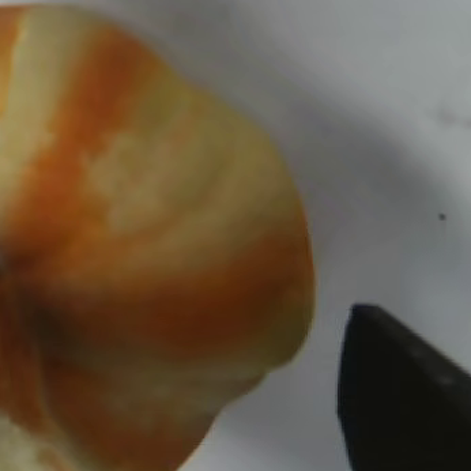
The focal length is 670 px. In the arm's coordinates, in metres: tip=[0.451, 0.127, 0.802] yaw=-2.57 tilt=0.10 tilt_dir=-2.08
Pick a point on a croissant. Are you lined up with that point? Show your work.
Croissant: pixel (70, 172)
Spot straight below the gripper: (155, 360)
Gap right in the picture ≈ -0.014 m
Gap up in the picture ≈ 0.037 m
Picture right, in the arm's axes = (cos(yaw), sin(yaw)) = (cos(-2.57), sin(-2.57)) = (-0.841, -0.541)
Picture up, in the arm's axes = (-sin(yaw), cos(yaw)) = (0.541, -0.841)
Move = gap right * picture right + gap up * picture up = -0.014 * (-0.841, -0.541) + 0.037 * (0.541, -0.841) = (0.032, -0.024) m
New position = tip + move = (0.451, 0.127) + (0.032, -0.024) = (0.483, 0.103) m
Distance to move = sqrt(0.032^2 + (-0.024)^2) = 0.040 m
Lined up (within 0.02 m)? 0.040 >= 0.02, so no
